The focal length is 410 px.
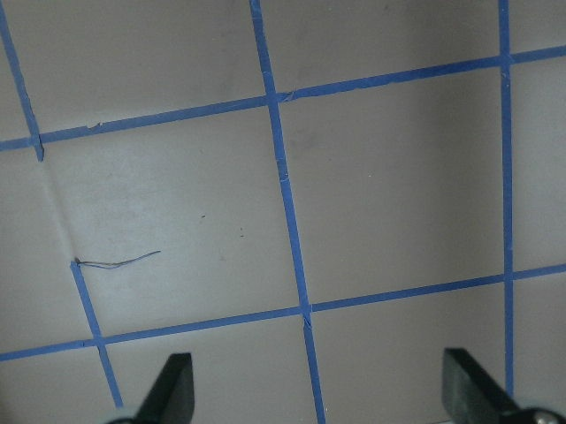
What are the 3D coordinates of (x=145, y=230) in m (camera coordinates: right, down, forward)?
(-0.153, 0.020, 0.452)

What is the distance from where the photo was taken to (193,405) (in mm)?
146

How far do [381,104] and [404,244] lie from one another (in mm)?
156

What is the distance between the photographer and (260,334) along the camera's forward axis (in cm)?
48.9

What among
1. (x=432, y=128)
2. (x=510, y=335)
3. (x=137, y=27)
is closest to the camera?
(x=137, y=27)

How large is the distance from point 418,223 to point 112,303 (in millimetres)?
360

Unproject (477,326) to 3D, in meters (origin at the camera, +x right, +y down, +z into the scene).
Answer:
(0.231, 0.138, 0.494)

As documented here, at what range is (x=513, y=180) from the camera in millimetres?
447

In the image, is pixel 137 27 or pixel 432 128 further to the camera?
pixel 432 128

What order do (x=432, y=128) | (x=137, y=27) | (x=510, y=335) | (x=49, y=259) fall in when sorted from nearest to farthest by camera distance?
(x=137, y=27), (x=432, y=128), (x=49, y=259), (x=510, y=335)

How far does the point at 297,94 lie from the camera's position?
0.418m

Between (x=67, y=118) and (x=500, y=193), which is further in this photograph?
(x=500, y=193)

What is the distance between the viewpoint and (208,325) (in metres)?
0.485

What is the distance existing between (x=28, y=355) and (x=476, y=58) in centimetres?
60.1

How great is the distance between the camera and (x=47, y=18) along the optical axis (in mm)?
393

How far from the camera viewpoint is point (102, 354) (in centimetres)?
49.2

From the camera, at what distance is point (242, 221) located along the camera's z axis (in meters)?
0.452

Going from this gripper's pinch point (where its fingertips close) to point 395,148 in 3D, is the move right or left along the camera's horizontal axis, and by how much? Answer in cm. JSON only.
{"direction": "right", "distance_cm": 10.5}

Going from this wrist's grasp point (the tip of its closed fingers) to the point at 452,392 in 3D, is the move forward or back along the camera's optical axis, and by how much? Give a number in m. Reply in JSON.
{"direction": "back", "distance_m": 0.024}

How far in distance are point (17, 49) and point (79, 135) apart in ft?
0.322

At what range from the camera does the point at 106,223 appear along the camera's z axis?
449mm

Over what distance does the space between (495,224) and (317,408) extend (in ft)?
1.017

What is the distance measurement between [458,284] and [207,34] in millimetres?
387

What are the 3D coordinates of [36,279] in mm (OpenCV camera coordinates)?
(-281, 77, 464)

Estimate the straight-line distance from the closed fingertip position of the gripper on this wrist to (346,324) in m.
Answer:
0.343

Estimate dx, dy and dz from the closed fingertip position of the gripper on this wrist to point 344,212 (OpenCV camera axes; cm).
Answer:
(5.4, -5.7, 29.2)

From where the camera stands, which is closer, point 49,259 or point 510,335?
point 49,259
